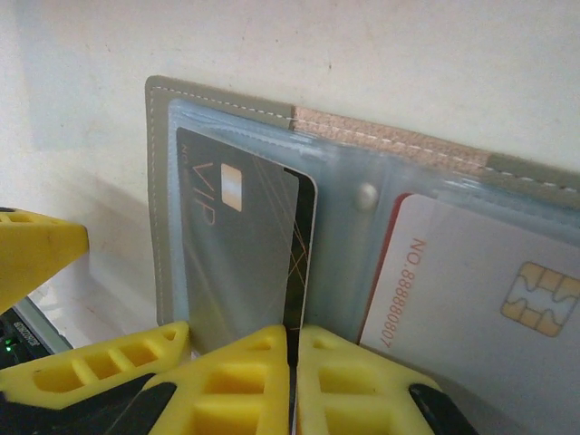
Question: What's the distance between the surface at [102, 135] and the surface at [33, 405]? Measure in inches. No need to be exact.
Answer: 4

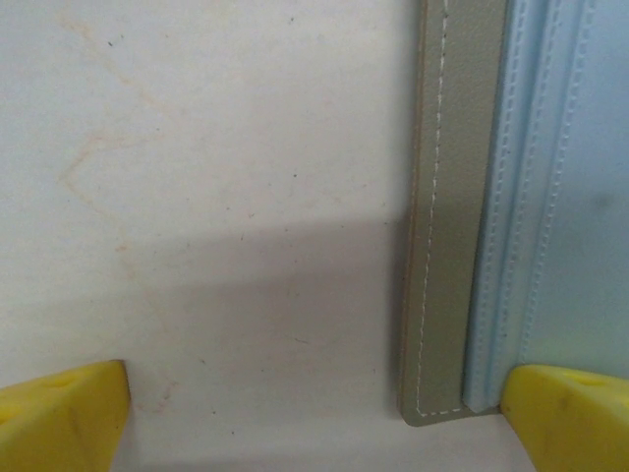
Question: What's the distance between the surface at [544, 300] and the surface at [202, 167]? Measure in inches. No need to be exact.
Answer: 3

